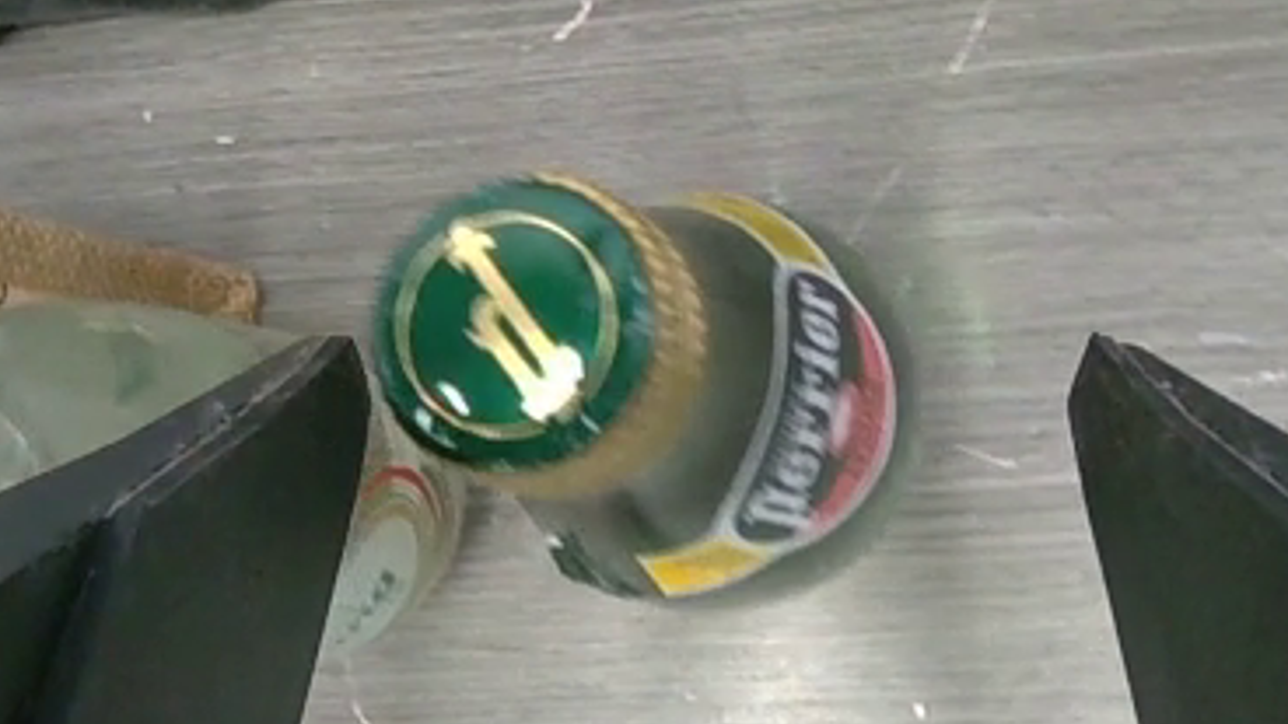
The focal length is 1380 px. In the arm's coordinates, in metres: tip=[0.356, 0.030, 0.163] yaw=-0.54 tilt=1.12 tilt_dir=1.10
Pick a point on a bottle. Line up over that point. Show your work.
Bottle: at (677, 382)
Going straight down, the gripper lands at: (713, 372)
Error right in the image ≈ 0.002 m
Error up in the image ≈ -0.005 m
Image right, in the arm's axes = (cos(yaw), sin(yaw)) = (cos(-0.54), sin(-0.54)) = (0.858, -0.514)
Image up, in the arm's axes = (-sin(yaw), cos(yaw)) = (0.514, 0.858)
Move = error right * image right + error up * image up = 0.002 * (0.858, -0.514) + (-0.005) * (0.514, 0.858) = (-0.001, -0.005) m
Goal = tip + move = (0.356, 0.030) + (-0.001, -0.005) = (0.355, 0.025) m
Distance to move = sqrt((-0.001)^2 + (-0.005)^2) = 0.005 m
Already lined up (within 0.02 m)? 0.005 < 0.02, so yes
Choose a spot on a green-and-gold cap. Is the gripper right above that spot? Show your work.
Green-and-gold cap: at (537, 341)
Going straight down, the gripper lands at: (713, 372)
Error right in the image ≈ -0.008 m
Error up in the image ≈ -0.002 m
Image right, in the arm's axes = (cos(yaw), sin(yaw)) = (cos(-0.54), sin(-0.54)) = (0.858, -0.514)
Image up, in the arm's axes = (-sin(yaw), cos(yaw)) = (0.514, 0.858)
Move = error right * image right + error up * image up = -0.008 * (0.858, -0.514) + (-0.002) * (0.514, 0.858) = (-0.008, 0.002) m
Goal = tip + move = (0.356, 0.030) + (-0.008, 0.002) = (0.348, 0.032) m
Distance to move = sqrt((-0.008)^2 + 0.002^2) = 0.008 m
Lined up (within 0.02 m)? 0.008 < 0.02, so yes
